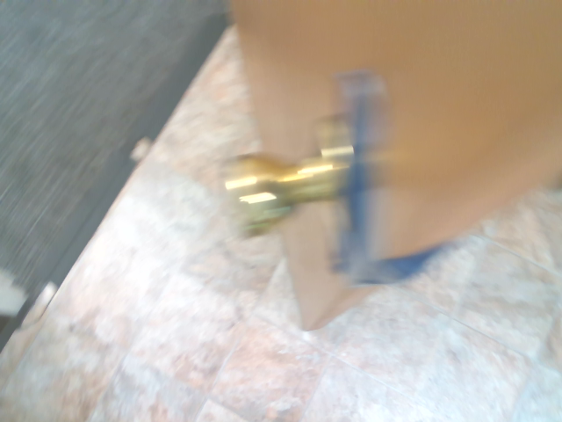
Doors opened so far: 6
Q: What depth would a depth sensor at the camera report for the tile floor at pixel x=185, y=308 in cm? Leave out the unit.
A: 117.6
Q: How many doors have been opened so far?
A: 6 doors
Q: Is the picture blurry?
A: Yes, it is.
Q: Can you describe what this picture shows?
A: A blurry view looking down at a light brown door with a shiny gold-colored knob and something blue beside it, above a pale tiled floor with a dark grey surface at the upper left.
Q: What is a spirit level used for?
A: Checking whether a surface is level or upright
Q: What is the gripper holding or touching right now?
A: No gripper fingers can be seen in the photo, so nothing can be seen being held or touched.
